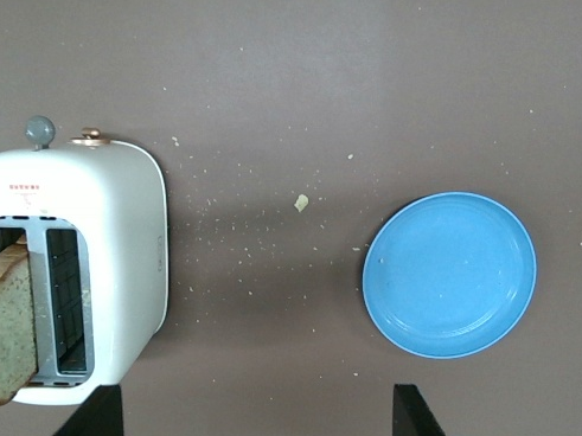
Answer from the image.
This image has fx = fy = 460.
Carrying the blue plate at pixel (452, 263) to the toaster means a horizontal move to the left in the frame.
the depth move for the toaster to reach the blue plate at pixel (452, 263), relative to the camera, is farther
